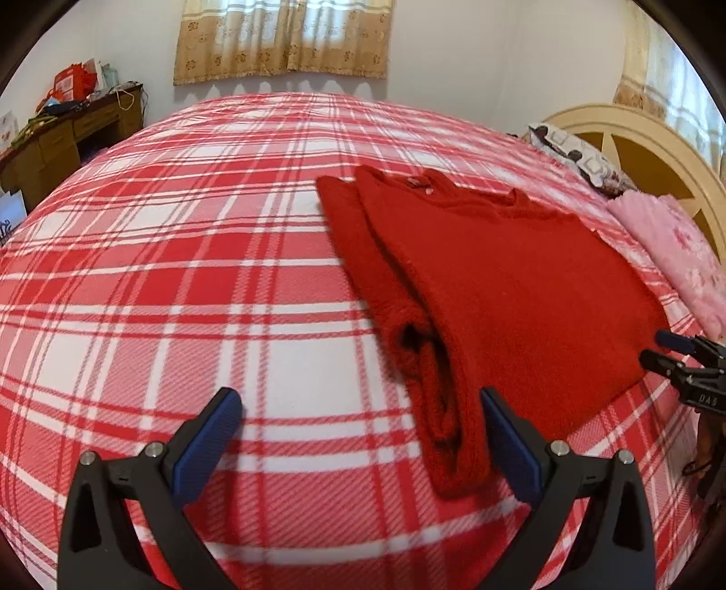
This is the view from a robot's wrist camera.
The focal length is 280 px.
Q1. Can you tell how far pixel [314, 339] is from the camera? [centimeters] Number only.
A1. 13.5

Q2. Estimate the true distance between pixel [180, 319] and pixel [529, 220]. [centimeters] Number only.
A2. 33.1

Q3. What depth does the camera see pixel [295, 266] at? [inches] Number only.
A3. 6.6

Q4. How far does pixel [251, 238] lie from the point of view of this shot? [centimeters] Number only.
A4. 18.2

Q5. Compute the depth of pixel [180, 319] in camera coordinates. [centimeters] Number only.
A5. 12.9

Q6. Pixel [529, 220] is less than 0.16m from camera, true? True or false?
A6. false

